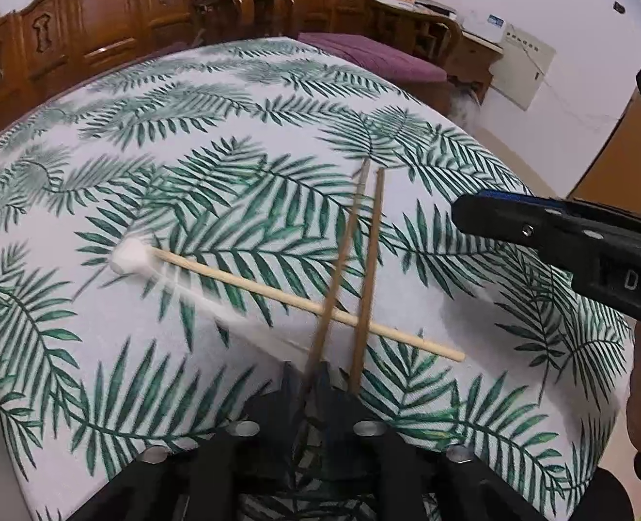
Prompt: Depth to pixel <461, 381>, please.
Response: approx. 139 mm

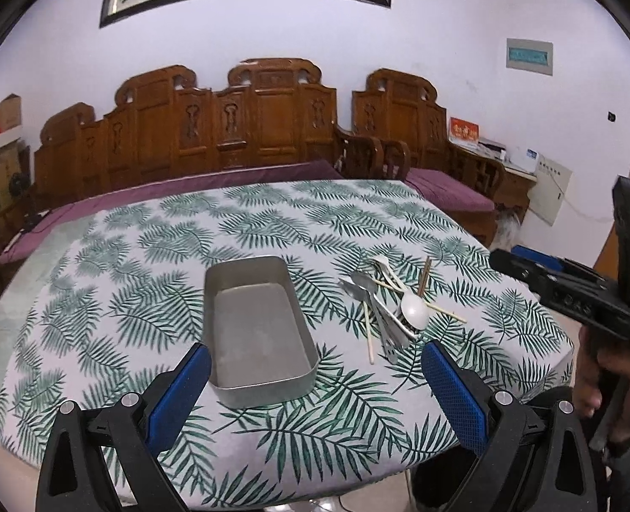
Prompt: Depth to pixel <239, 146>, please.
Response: approx. 1306 mm

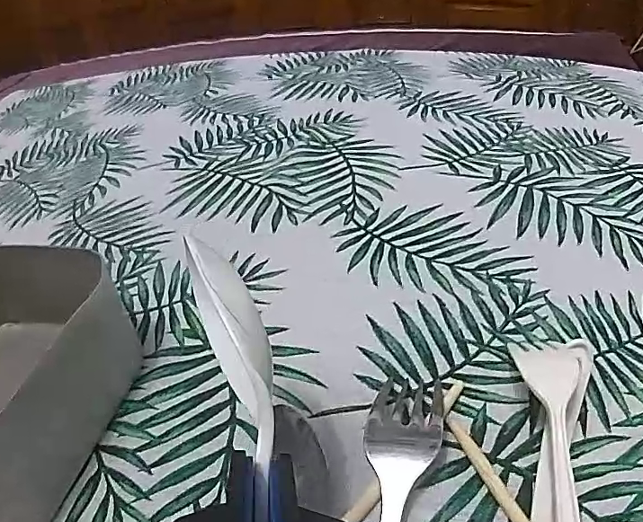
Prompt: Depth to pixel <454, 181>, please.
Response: approx. 350 mm

